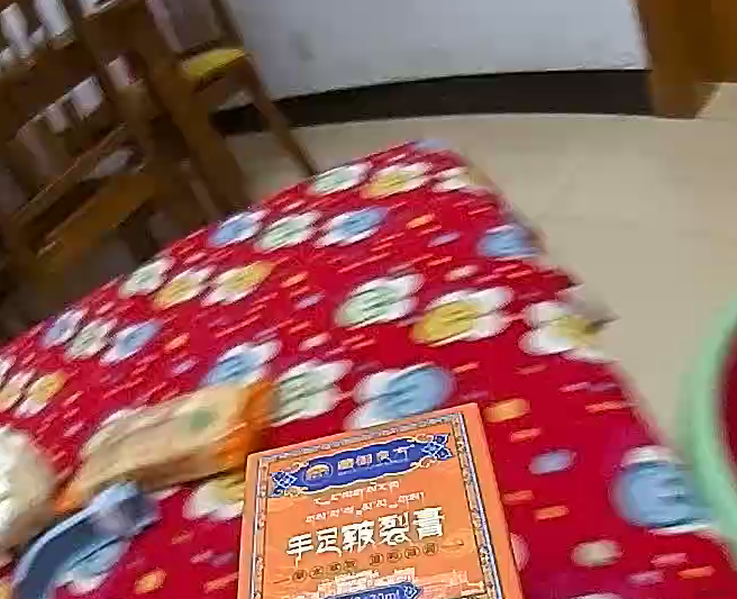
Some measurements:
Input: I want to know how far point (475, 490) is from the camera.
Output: 0.102 m, roughly.
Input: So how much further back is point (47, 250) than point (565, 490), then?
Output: Around 1.032 m deeper.
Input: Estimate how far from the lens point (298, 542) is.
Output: Roughly 0.104 m.
